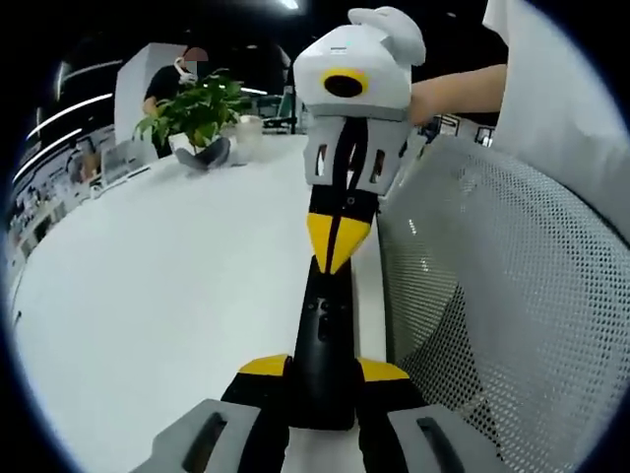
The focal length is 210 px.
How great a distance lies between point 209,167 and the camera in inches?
19.45

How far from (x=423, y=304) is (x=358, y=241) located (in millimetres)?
88

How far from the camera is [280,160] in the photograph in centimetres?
58.6

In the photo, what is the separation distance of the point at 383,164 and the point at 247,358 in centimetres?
16.7

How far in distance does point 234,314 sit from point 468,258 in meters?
0.20

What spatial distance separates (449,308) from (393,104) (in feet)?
0.53

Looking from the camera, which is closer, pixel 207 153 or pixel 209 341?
pixel 209 341

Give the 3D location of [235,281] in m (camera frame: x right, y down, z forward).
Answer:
(-0.083, 0.025, 0.179)

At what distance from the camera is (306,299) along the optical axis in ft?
0.49

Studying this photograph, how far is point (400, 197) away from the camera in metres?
0.27

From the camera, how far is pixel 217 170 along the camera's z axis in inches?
19.12

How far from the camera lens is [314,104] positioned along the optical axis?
0.12m

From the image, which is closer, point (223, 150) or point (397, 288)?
point (397, 288)

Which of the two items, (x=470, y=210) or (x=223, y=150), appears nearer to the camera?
(x=470, y=210)

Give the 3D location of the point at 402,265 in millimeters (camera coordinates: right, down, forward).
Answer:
(84, 12, 218)

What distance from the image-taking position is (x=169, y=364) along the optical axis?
10.4cm

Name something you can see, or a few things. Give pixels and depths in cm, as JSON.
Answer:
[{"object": "white tabletop", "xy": [167, 286], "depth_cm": 16.1}]

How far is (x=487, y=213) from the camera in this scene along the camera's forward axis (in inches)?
5.63
